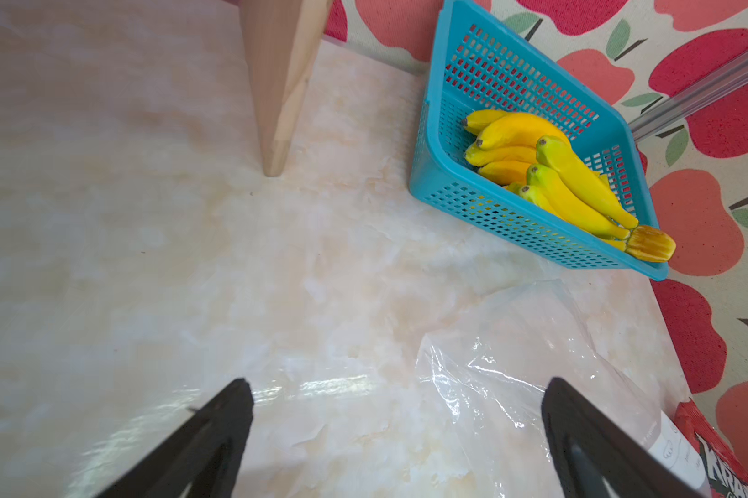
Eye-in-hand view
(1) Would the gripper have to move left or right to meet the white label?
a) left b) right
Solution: b) right
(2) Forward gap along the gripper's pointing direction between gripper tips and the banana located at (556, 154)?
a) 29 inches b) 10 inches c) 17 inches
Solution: b) 10 inches
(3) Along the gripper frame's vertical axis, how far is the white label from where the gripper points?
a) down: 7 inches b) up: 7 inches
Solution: a) down: 7 inches
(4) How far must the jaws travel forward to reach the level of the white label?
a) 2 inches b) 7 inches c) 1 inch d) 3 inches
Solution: d) 3 inches
